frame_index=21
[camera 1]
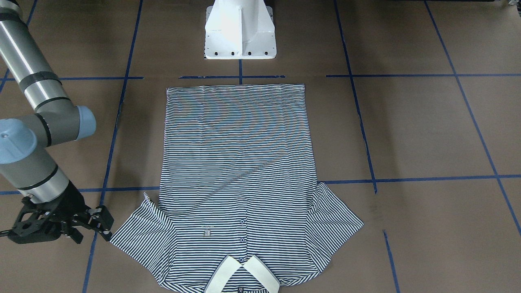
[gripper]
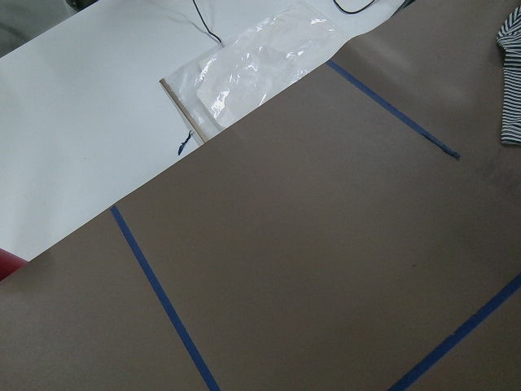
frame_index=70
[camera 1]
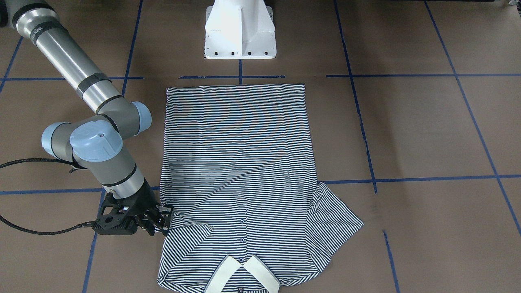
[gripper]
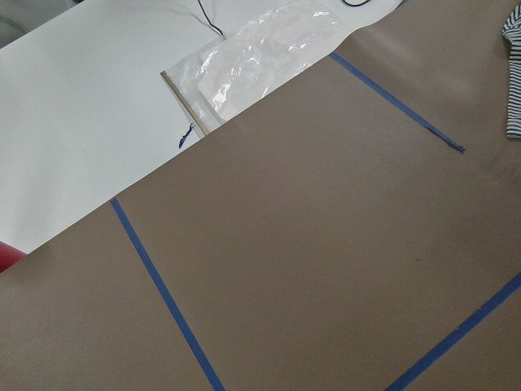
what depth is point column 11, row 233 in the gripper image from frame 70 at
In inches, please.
26.6 inches
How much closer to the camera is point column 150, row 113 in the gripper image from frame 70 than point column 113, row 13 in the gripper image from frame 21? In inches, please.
8.1 inches
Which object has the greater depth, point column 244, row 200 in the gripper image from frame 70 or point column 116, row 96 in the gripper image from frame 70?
Point column 116, row 96 in the gripper image from frame 70
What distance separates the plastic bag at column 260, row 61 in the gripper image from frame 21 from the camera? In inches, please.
30.8 inches
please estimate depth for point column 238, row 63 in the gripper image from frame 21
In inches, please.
31.1 inches
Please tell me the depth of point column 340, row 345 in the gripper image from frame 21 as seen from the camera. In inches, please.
16.1 inches
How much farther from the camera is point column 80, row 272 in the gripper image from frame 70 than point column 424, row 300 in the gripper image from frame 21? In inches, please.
3.2 inches
